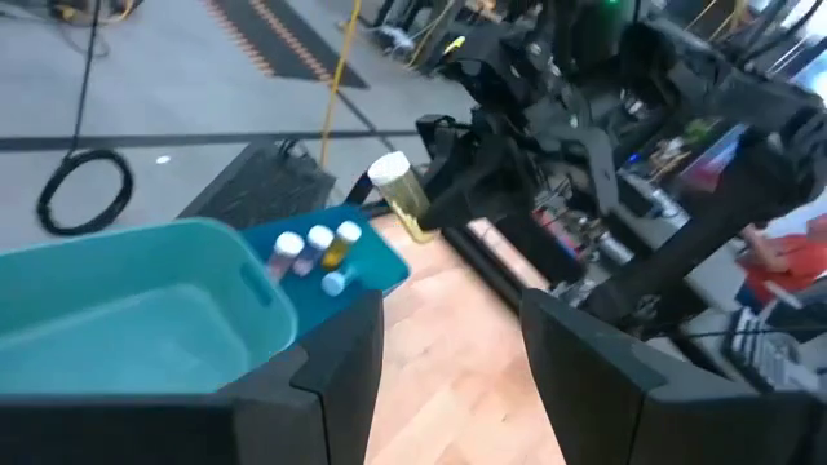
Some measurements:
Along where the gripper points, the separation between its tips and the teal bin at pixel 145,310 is 22.3 centimetres.
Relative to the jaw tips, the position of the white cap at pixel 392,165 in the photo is higher.
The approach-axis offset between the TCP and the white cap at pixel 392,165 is 16.7 centimetres.
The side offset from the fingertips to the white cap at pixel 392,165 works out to 2.6 centimetres to the left.
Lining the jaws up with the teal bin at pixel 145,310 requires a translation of 24.9 centimetres to the left and 13.0 centimetres down.
